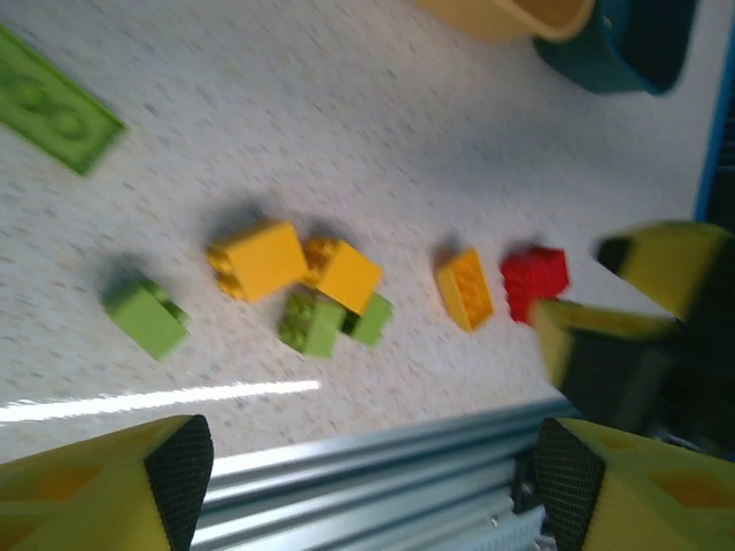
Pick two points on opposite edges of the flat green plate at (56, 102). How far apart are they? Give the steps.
Real span ≈ 3.1 cm
Edges: (18, 132), (64, 75)
Apparent span = √((64 - 18)² + (132 - 75)²) = 73 px
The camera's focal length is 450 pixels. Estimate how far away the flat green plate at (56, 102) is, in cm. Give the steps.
Distance = focal length · real span / apparent span = 450 · 3.1 / 73 = 19.1 cm
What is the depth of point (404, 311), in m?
0.34
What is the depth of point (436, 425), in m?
0.38
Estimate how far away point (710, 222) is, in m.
0.68
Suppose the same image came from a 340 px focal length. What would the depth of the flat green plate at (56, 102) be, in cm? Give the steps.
Distance = focal length · real span / apparent span = 340 · 3.1 / 73 = 14.4 cm
